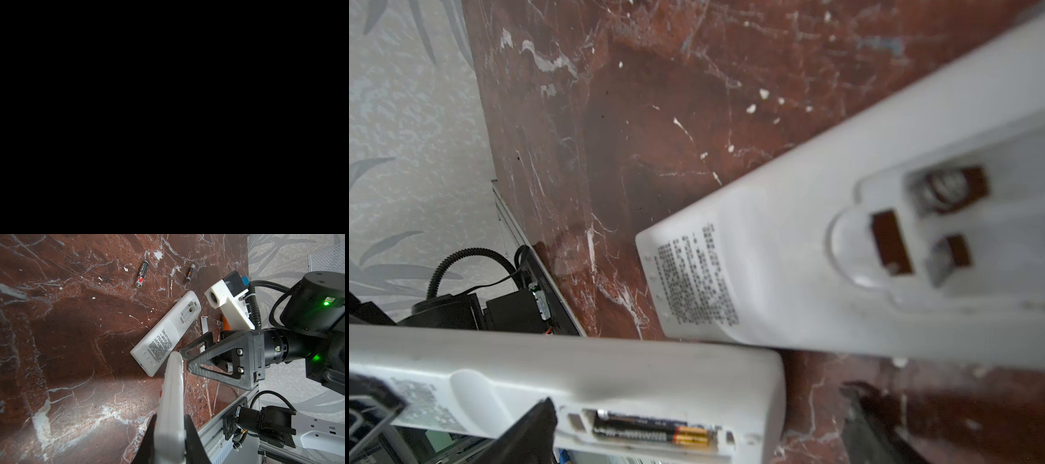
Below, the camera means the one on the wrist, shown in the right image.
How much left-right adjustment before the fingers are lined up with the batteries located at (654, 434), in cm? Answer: left 1.3
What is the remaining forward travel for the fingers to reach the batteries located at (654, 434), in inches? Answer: 0.2
